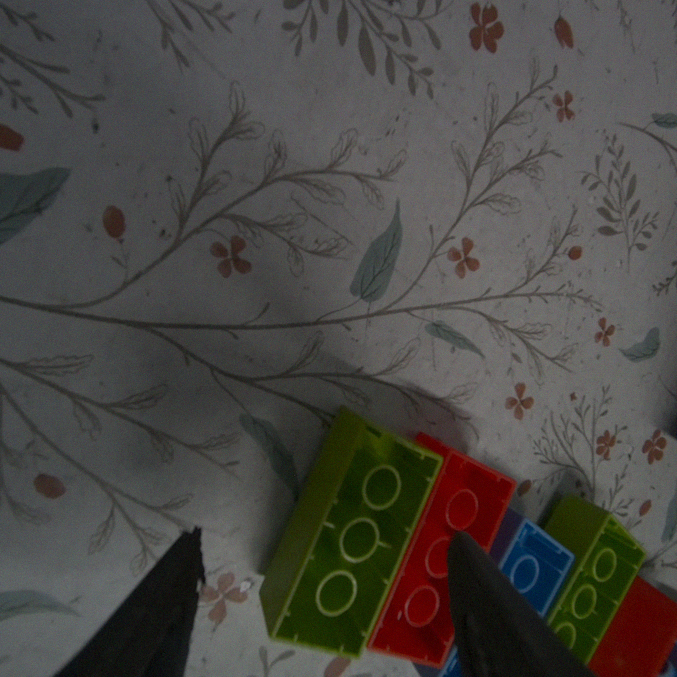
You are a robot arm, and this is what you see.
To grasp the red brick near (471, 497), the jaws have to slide right.
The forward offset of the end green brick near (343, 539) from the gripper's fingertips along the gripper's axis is 0.6 in.
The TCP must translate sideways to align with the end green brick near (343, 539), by 0.3 in right.
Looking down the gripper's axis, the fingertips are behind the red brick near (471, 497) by 1.1 in.
